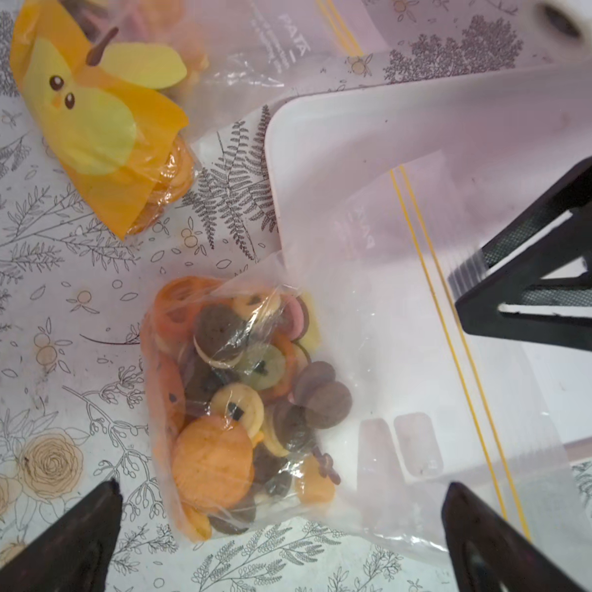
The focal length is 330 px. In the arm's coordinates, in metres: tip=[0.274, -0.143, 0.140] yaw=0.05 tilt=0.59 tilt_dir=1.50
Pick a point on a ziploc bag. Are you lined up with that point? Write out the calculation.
Ziploc bag: pixel (243, 403)
Where the gripper would land: (273, 430)
Gap right in the picture ≈ -0.015 m
Gap up in the picture ≈ 0.013 m
Picture right, in the arm's axes = (cos(yaw), sin(yaw)) = (cos(0.05), sin(0.05)) = (0.999, 0.050)
Picture up, in the arm's axes = (-sin(yaw), cos(yaw)) = (-0.050, 0.999)
Move = gap right * picture right + gap up * picture up = -0.015 * (0.999, 0.050) + 0.013 * (-0.050, 0.999) = (-0.016, 0.012) m
New position = tip + move = (0.274, -0.143) + (-0.016, 0.012) = (0.258, -0.131) m
Length of the move = sqrt((-0.016)^2 + 0.012^2) = 0.02000 m
Lined up (within 0.02 m)? 0.02000 >= 0.02, so no
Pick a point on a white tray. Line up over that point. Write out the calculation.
White tray: pixel (342, 136)
Where the gripper would land: (273, 430)
Gap right in the picture ≈ 0.052 m
Gap up in the picture ≈ 0.183 m
Picture right, in the arm's axes = (cos(yaw), sin(yaw)) = (cos(0.05), sin(0.05)) = (0.999, 0.050)
Picture up, in the arm's axes = (-sin(yaw), cos(yaw)) = (-0.050, 0.999)
Move = gap right * picture right + gap up * picture up = 0.052 * (0.999, 0.050) + 0.183 * (-0.050, 0.999) = (0.043, 0.185) m
New position = tip + move = (0.274, -0.143) + (0.043, 0.185) = (0.317, 0.042) m
Length of the move = sqrt(0.043^2 + 0.185^2) = 0.190 m
Lined up already (within 0.02 m)? 0.190 >= 0.02, so no
